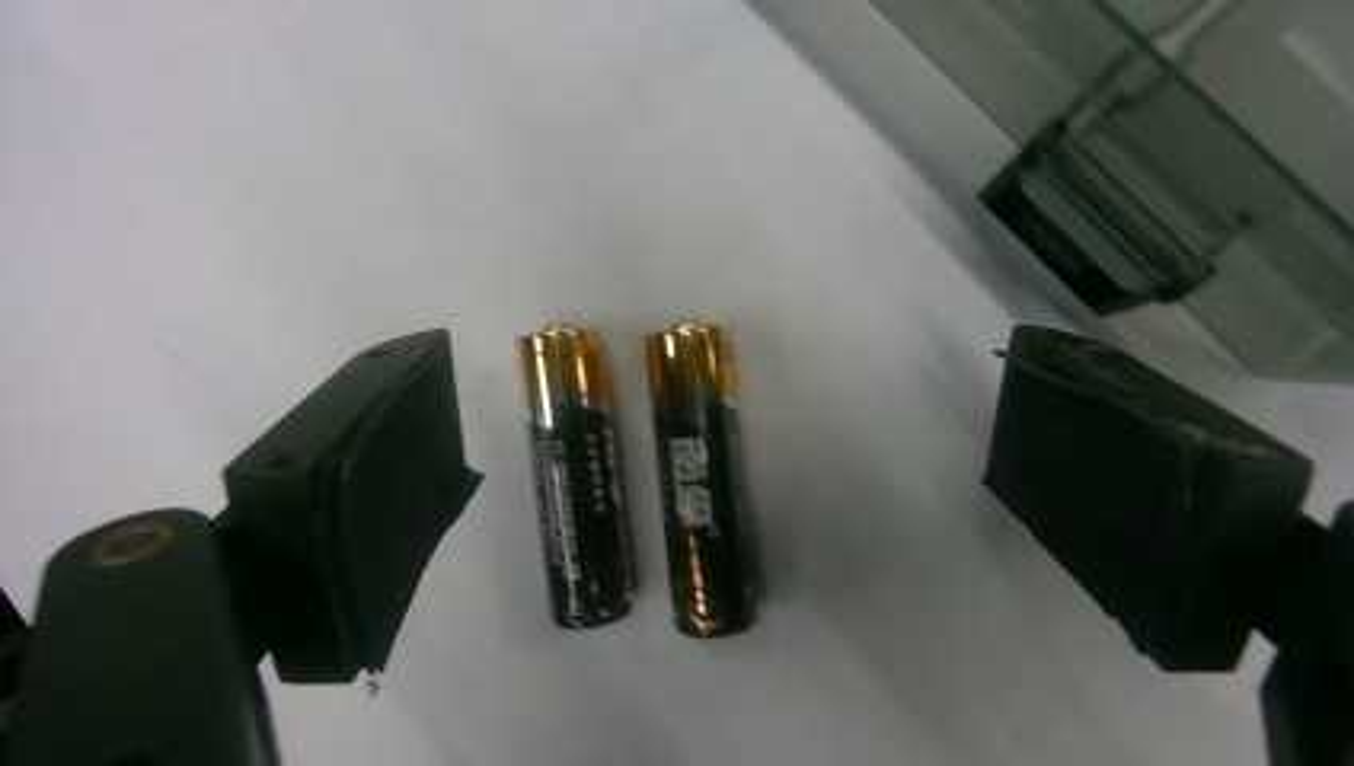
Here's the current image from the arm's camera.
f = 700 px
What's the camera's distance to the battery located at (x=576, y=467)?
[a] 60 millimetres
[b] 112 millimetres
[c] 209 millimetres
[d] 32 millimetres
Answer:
b
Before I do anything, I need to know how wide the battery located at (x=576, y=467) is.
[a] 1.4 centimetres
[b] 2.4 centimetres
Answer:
a
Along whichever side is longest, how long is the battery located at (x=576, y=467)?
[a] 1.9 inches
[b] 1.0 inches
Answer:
a
